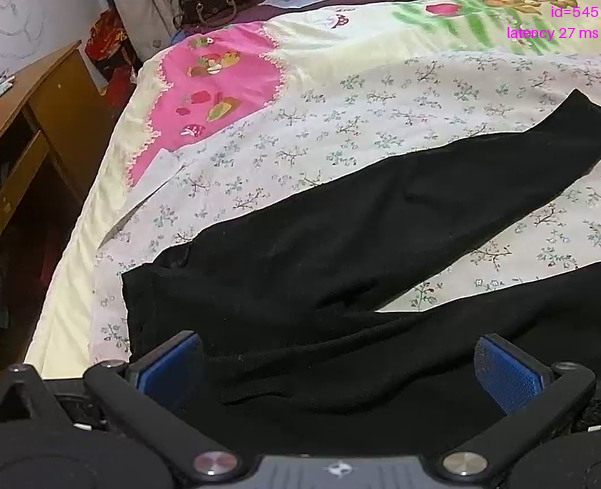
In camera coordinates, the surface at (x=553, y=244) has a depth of 47.5 cm.
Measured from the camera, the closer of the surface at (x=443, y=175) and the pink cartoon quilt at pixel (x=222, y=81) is the surface at (x=443, y=175).
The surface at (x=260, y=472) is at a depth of 5.9 cm.
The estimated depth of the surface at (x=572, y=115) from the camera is 59.7 cm.
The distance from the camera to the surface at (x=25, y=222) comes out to 125.9 cm.
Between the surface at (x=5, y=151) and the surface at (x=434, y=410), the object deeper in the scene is the surface at (x=5, y=151).
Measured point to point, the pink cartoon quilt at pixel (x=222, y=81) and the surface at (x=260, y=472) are 100.9 cm apart.
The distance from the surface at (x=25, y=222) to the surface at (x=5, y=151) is 34.8 cm.
